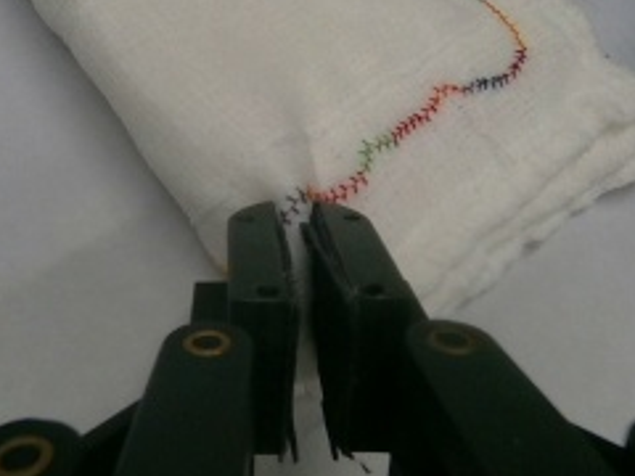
In terms of distance to the camera, between the cloth at column 295, row 48 and the surface at column 633, row 56 the larger belongs to the surface at column 633, row 56.
From the look of it, the surface at column 263, row 400 is 7.5 cm from the camera.
The camera sees the surface at column 408, row 289 at a depth of 7.7 cm.
The depth of the surface at column 268, row 133 is 11.5 cm.
In this image, the depth of the surface at column 25, row 286 is roughly 10.3 cm.
The distance between the lens and the surface at column 321, row 175 is 11.1 cm.
The real-world distance between the cloth at column 295, row 48 and the surface at column 268, row 133 is approximately 2.6 cm.
